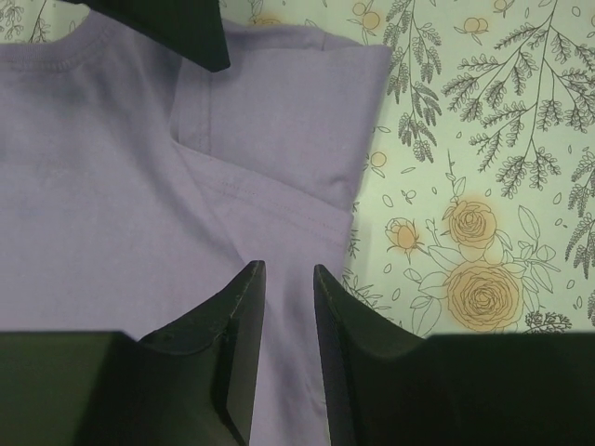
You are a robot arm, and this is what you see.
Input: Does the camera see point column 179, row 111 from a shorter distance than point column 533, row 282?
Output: No.
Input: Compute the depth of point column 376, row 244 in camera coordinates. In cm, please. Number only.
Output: 21.3
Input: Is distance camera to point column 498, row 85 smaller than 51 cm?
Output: Yes.
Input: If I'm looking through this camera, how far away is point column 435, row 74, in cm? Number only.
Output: 21.8
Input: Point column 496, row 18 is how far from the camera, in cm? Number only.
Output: 21.6
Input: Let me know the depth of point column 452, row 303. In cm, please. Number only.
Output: 20.5
